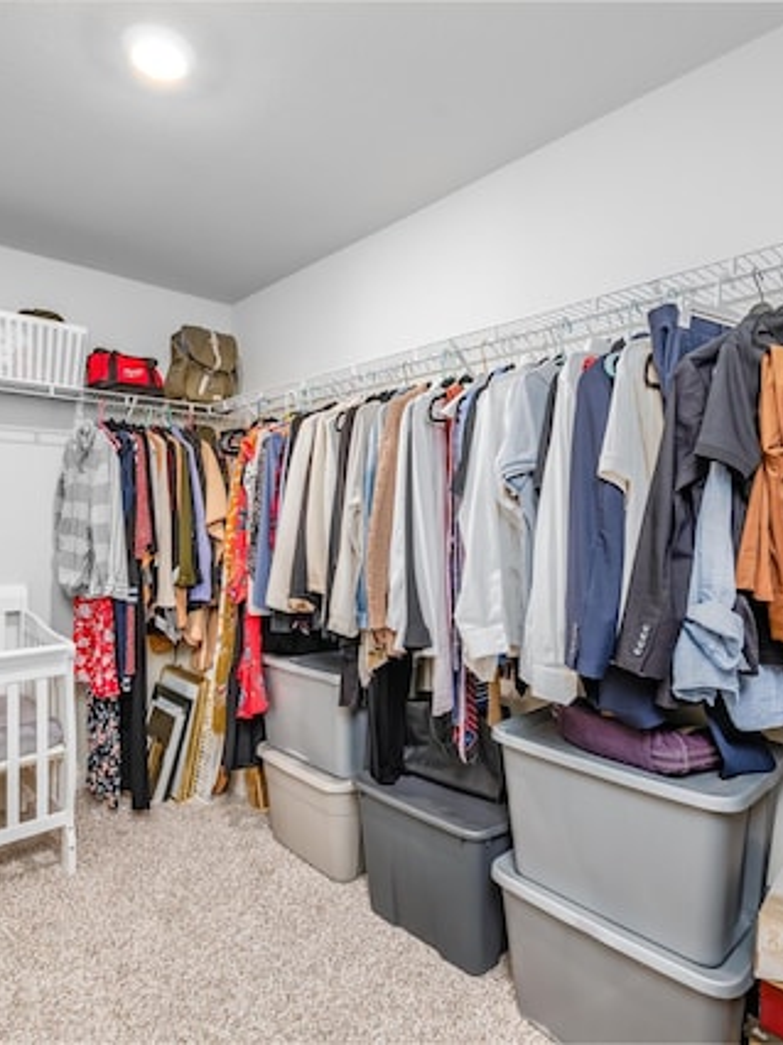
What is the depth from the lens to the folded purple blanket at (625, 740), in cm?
133.7
